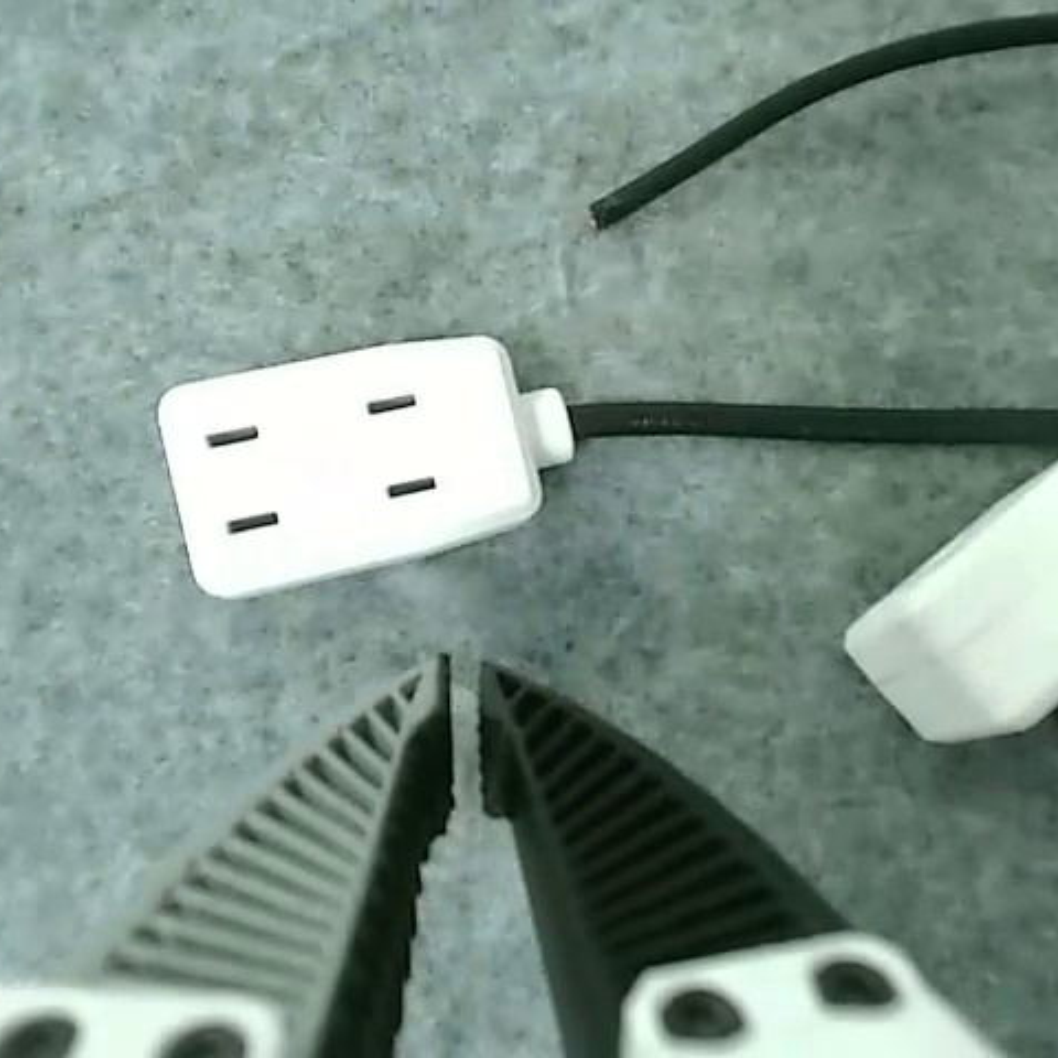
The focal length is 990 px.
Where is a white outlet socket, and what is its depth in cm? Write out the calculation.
Position in the image: (347, 463)
Edges: (177, 499), (564, 413)
Size in pixels = sqrt((564 - 177)^2 + (499 - 413)^2) = 396 px
True size ≈ 5.6 cm
Distance = focal length * true size / size in pixels = 990 * 5.6 / 396 = 14.0 cm
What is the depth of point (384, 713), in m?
0.116
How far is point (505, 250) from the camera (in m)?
0.162
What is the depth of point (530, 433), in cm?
14.7
